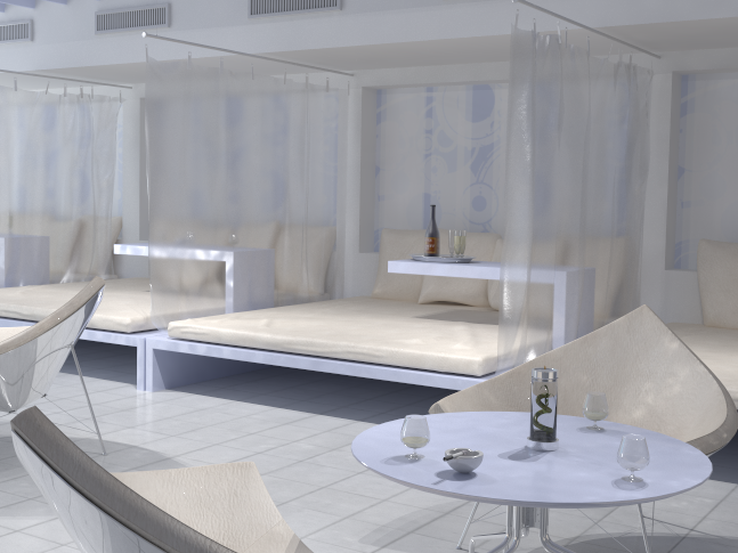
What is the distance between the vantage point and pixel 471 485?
2071mm

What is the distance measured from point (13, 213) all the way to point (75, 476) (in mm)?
6257

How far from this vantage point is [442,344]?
4.90m

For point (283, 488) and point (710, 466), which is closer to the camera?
point (710, 466)

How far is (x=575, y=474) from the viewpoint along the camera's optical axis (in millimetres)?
2162

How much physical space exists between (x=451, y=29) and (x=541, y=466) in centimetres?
386

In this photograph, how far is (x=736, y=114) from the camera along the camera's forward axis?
598 centimetres

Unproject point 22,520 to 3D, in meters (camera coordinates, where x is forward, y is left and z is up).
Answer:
(3.43, 1.17, -0.82)

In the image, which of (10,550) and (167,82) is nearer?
(10,550)

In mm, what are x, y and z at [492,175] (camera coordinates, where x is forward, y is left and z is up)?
(6872, -838, 691)

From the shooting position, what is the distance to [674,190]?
6152mm

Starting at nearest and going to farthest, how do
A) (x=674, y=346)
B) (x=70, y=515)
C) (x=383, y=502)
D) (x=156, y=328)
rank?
(x=70, y=515) < (x=674, y=346) < (x=383, y=502) < (x=156, y=328)

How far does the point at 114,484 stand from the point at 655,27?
431 cm

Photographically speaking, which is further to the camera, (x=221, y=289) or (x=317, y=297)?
(x=317, y=297)

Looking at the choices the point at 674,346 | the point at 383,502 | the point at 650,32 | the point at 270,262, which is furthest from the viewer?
the point at 270,262

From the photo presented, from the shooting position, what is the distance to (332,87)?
730 centimetres

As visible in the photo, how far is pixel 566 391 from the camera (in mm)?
3483

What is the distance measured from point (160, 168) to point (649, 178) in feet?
9.48

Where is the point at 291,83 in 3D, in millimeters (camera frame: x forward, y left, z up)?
(6599, 507, 1261)

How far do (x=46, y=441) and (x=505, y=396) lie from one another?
2.07 m

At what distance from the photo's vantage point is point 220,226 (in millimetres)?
6154

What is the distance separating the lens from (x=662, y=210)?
19.9 feet

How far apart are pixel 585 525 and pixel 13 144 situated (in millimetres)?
5463
